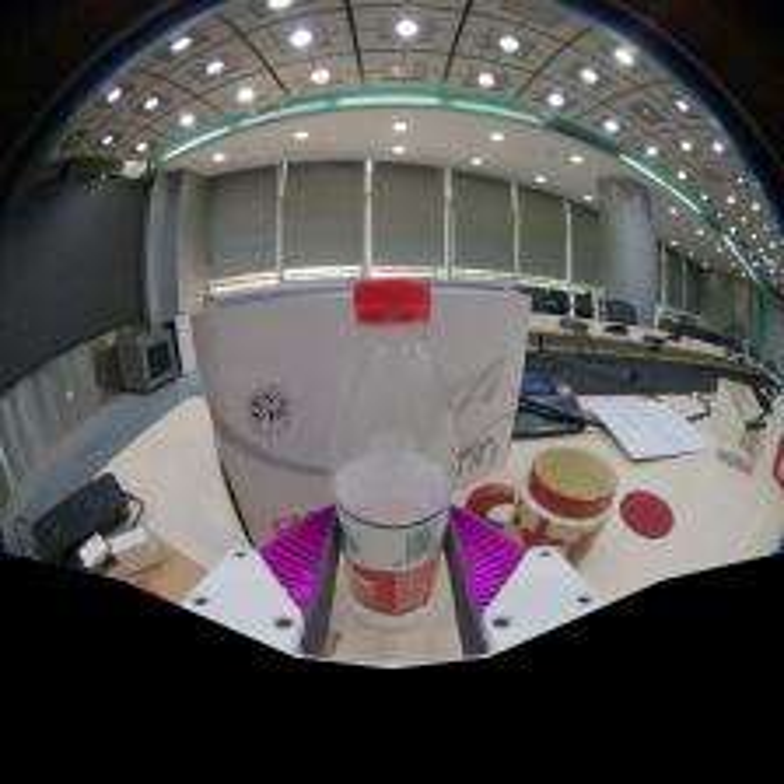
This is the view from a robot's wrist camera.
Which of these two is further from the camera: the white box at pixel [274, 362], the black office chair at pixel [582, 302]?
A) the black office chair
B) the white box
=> A)
